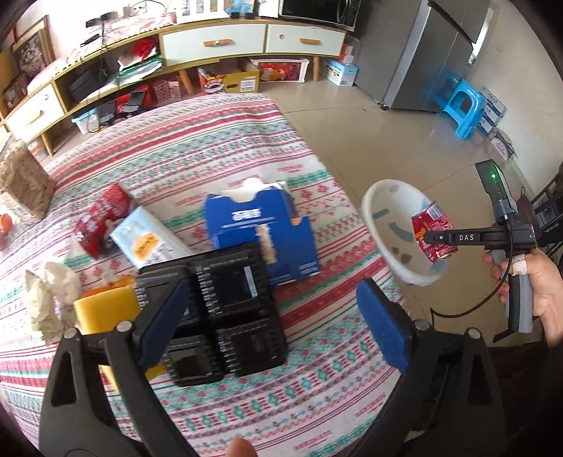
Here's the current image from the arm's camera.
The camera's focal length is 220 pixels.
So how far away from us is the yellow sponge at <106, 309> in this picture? Roughly 12.7 cm.
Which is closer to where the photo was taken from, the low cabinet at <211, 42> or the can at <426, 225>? The nearer one is the can.
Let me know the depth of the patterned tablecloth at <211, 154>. 29.1 cm.
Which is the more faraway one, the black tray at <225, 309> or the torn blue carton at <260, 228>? The more distant is the torn blue carton.
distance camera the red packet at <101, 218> 17.8 cm.
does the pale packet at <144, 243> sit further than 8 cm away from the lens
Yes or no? Yes.
